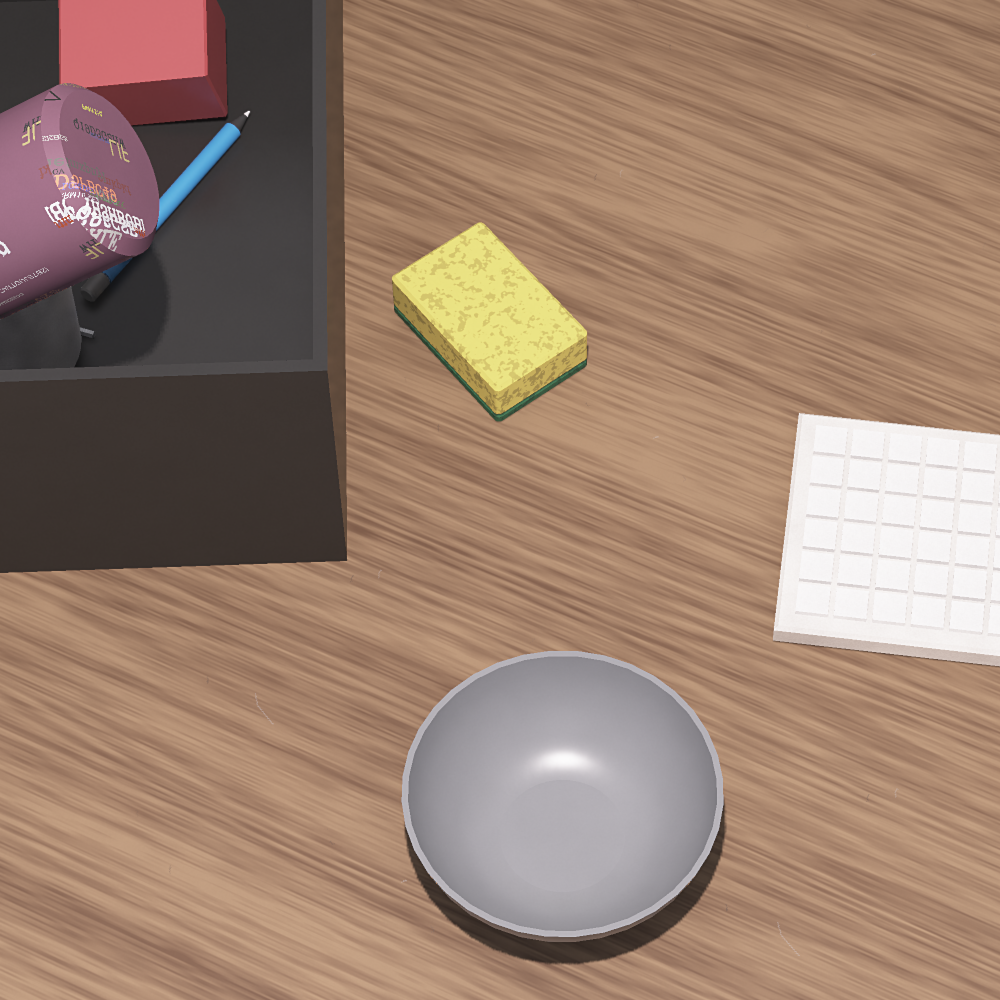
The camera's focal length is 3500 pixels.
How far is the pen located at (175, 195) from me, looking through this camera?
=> Maybe 188 centimeters.
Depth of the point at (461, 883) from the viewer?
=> The point at (461, 883) sits about 165 centimeters away.
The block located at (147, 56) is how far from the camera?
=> Depth: 186 centimeters.
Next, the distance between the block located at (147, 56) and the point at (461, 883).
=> roughly 50 centimeters
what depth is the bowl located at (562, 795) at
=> Roughly 169 centimeters from the viewpoint.
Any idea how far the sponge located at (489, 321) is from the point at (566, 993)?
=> I'd say 37 centimeters.
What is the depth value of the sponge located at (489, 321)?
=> Close to 181 centimeters.
